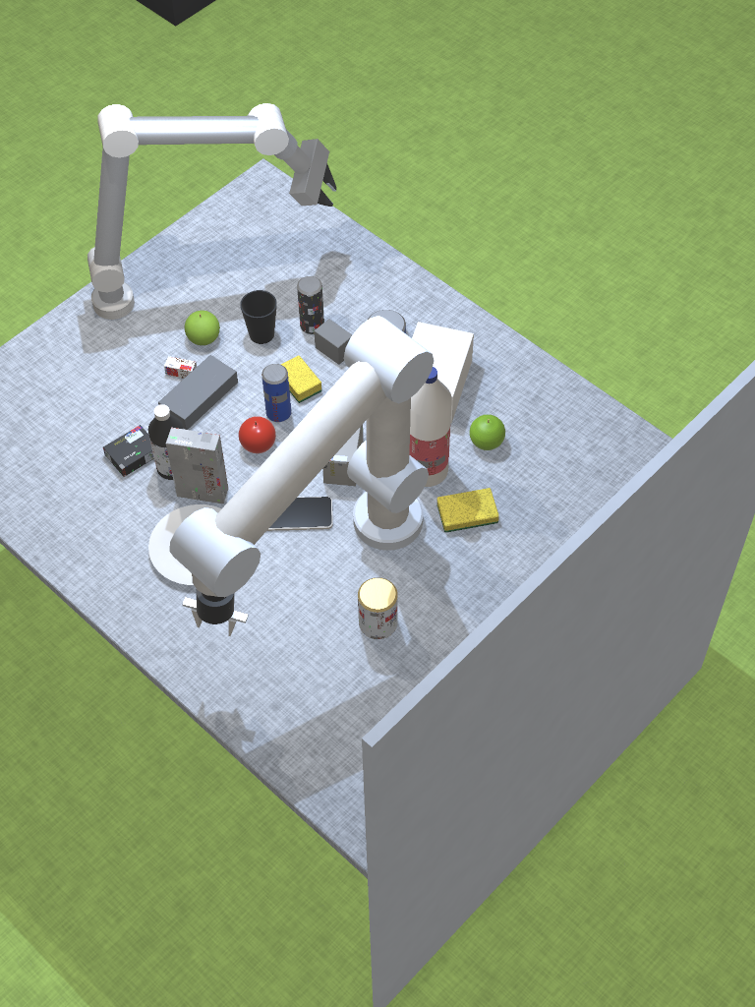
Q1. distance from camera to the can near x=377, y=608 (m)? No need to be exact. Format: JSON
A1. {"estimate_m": 2.8}

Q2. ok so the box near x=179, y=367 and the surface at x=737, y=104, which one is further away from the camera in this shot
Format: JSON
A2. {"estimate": "surface at x=737, y=104"}

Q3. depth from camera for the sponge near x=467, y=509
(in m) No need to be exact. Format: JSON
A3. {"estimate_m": 3.0}

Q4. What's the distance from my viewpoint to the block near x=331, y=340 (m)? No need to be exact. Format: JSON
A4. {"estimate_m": 3.2}

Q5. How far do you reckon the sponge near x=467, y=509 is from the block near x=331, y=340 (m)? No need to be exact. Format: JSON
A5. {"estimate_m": 0.5}

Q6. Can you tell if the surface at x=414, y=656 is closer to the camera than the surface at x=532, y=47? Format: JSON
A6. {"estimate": true}

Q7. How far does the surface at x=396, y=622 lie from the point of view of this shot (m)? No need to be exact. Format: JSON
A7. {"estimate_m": 2.9}

